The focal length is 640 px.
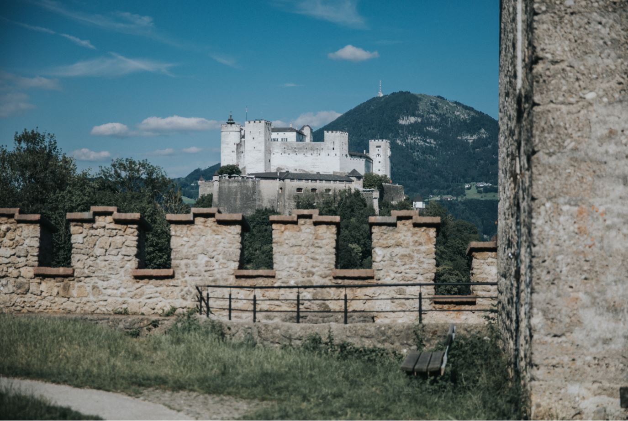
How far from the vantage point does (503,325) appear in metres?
7.05

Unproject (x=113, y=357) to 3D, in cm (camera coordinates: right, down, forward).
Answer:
(-220, 162, 700)

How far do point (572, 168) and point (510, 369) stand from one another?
7.11ft

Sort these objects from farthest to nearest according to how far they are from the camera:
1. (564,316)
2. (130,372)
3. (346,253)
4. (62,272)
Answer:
(346,253)
(62,272)
(130,372)
(564,316)

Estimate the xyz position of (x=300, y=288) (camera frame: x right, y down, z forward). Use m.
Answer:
(-0.19, 1.14, 9.27)

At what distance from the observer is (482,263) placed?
9.17 m

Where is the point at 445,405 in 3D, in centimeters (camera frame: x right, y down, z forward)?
(124, 185, 601)

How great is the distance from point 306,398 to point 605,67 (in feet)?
13.2

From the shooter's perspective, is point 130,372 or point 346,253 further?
point 346,253

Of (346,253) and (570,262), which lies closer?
(570,262)

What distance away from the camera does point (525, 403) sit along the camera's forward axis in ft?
18.5

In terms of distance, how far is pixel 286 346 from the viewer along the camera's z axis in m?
8.01

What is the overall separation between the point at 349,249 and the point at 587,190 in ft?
183

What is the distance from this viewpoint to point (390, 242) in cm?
915

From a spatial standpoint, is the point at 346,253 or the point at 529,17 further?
the point at 346,253

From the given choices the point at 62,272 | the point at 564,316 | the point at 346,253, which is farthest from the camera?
the point at 346,253

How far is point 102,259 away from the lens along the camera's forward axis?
926 cm

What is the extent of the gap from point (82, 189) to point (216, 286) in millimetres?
38694

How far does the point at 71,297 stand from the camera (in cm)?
929

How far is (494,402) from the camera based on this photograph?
233 inches

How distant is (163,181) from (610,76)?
60954 mm

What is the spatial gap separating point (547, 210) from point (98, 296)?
650 cm

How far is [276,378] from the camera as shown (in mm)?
6523
